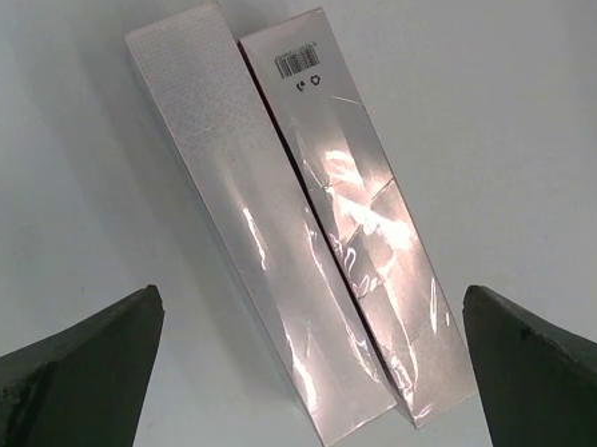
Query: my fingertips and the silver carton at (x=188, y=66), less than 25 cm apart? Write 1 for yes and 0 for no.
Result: 1
